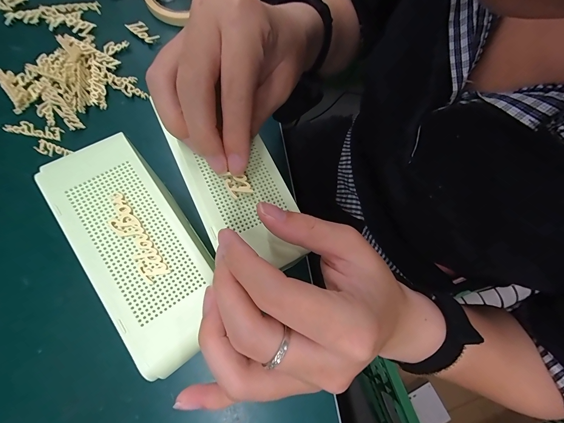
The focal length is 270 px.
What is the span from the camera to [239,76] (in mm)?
131

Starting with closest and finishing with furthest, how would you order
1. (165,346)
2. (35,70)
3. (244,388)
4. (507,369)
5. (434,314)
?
(244,388), (165,346), (434,314), (507,369), (35,70)

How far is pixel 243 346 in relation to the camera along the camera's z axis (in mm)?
111

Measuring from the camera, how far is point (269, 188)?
0.163 meters

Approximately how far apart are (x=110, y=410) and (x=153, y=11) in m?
0.407

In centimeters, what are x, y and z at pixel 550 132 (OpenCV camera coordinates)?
(11.6, -3.4, 11.7)

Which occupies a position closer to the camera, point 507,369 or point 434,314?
point 434,314

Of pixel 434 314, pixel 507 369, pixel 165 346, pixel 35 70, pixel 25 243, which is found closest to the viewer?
pixel 165 346

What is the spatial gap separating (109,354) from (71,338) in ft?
0.113

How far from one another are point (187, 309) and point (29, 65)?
32.5 cm

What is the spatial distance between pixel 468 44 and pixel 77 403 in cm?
36.7

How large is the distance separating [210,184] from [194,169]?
0.014m

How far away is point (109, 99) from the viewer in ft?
0.941

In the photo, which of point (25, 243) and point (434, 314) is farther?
point (25, 243)

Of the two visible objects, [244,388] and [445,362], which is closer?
[244,388]

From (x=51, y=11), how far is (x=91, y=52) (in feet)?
0.269

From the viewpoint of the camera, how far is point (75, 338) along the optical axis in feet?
0.725

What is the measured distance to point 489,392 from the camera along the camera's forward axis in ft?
0.711

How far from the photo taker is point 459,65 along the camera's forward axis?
6.31 inches

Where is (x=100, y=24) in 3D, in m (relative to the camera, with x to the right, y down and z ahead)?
(-0.209, -0.215, 0.314)

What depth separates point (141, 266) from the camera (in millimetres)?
143

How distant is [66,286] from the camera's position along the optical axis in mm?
230

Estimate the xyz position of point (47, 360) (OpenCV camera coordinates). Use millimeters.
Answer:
(-189, 120, 216)
